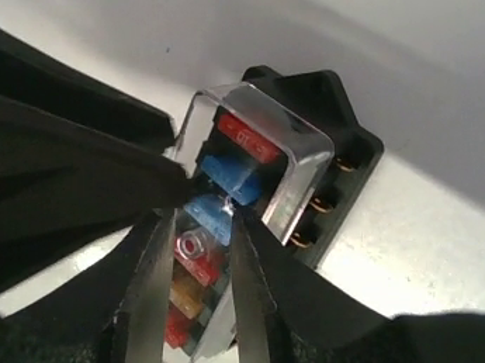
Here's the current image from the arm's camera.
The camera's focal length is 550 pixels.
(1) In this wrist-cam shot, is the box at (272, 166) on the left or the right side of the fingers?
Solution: right
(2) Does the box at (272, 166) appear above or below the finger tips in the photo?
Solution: above
